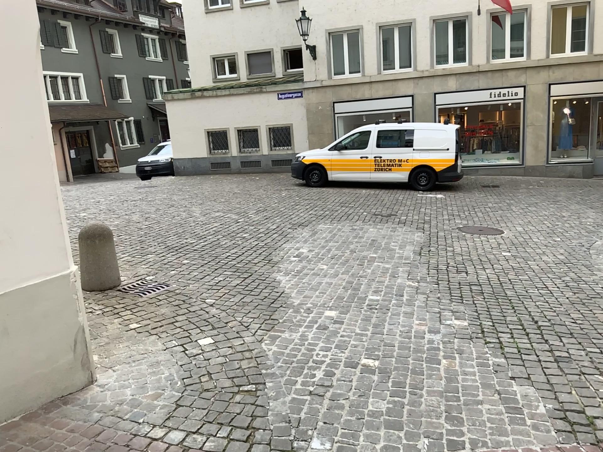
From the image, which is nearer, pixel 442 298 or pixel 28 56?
pixel 28 56

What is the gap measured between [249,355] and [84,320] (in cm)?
115

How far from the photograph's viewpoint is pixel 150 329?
13.6 feet

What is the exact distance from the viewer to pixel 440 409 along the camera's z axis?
2885 millimetres

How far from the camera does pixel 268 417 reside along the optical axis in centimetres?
284

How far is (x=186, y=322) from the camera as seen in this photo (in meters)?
4.27

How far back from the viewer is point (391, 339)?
3.91 m

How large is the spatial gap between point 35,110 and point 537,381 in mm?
3463

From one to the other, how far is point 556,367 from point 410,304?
1509 mm

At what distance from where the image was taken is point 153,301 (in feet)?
15.8

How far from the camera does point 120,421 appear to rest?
111 inches

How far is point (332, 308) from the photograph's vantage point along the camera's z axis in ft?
15.1

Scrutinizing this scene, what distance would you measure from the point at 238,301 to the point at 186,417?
6.54 ft

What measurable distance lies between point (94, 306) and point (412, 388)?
3.10 meters

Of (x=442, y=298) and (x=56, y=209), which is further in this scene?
(x=442, y=298)

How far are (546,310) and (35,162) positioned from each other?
14.0 ft

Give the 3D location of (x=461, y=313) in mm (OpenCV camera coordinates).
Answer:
(1480, 778, 4488)

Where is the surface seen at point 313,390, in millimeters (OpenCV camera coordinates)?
(105, 1023, 3115)

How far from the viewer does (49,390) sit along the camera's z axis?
3.01 metres

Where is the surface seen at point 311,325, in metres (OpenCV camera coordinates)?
(0.12, 0.83, 4.20)
